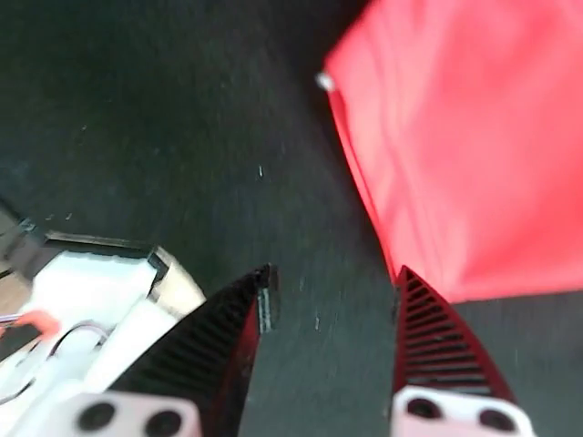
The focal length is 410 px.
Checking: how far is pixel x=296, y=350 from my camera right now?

22.9cm

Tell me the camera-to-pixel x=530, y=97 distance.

14.0cm

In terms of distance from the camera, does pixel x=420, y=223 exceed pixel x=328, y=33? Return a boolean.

True

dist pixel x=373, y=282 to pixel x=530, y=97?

9.9cm

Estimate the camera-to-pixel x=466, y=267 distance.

17.8cm

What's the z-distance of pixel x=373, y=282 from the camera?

19.4cm

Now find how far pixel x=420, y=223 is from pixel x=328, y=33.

8.4cm

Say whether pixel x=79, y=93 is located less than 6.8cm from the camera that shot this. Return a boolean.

False

